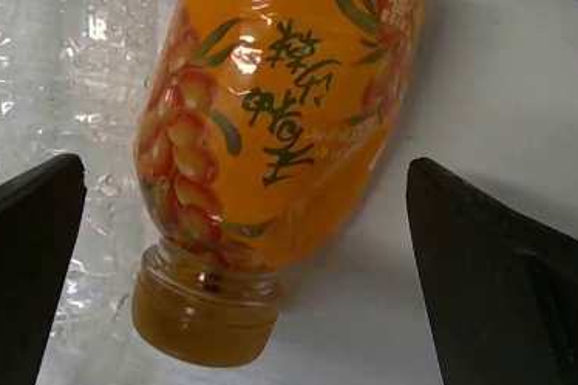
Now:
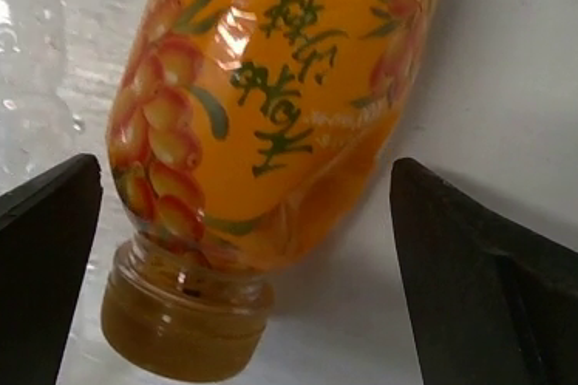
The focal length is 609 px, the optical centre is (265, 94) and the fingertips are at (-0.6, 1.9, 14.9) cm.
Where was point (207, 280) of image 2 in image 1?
[225, 277]
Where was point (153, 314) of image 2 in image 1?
[178, 308]
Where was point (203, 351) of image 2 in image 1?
[222, 340]
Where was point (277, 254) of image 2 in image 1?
[285, 253]
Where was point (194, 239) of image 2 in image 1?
[213, 241]
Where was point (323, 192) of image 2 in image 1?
[324, 199]
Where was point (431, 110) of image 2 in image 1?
[420, 122]
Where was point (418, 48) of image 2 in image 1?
[404, 70]
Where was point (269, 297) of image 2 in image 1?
[280, 292]
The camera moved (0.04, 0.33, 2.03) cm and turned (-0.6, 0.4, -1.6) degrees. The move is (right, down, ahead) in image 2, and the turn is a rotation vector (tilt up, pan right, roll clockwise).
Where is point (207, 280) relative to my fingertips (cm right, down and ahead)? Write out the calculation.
Match in image 1: (225, 277)
Lens distortion: small
Without the rotation = (225, 277) rotated by (0.6, -0.4, 1.6) degrees = (216, 269)
Disparity in y = 269 - 280 = -11 px
Pixels from centre = 269 - 94 = 175 px
Depth = (focal length * move down - pixels from centre * move ahead) / disparity = (609 * 0.33 - 175 * 2.03) / (-11) = (200.97 - 355.25) / (-11) = -154.28 / (-11) = 14.0 cm
Right of the camera = (x - centre x) * depth / focal length = (207 - 265) * 14.0 / 609 = -1.3 cm
Down from the camera = (y - centre y) * depth / focal length = (280 - 94) * 14.0 / 609 = 4.3 cm
Offset = (right, down, depth) - fingertips = (-1.3, 4.3, 14.0) - (-0.6, 1.9, 14.9) = (-0.7, 2.4, -0.9) cm
Between the fingers? yes
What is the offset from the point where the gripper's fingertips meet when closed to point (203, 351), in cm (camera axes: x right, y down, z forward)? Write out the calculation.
Match in image 1: (222, 340)
Lens distortion: small
Without the rotation = (222, 340) rotated by (0.6, -0.4, 1.6) degrees = (211, 331)
Disparity in y = 331 - 351 = -20 px
Pixels from centre = 331 - 94 = 237 px
Depth = (focal length * move down - pixels from centre * move ahead) / disparity = (609 * 0.33 - 237 * 2.03) / (-20) = (200.97 - 481.11) / (-20) = -280.14 / (-20) = 14.0 cm
Right of the camera = (x - centre x) * depth / focal length = (203 - 265) * 14.0 / 609 = -1.4 cm
Down from the camera = (y - centre y) * depth / focal length = (351 - 94) * 14.0 / 609 = 5.9 cm
Offset = (right, down, depth) - fingertips = (-1.4, 5.9, 14.0) - (-0.6, 1.9, 14.9) = (-0.8, 4.0, -0.9) cm
Between the fingers? no
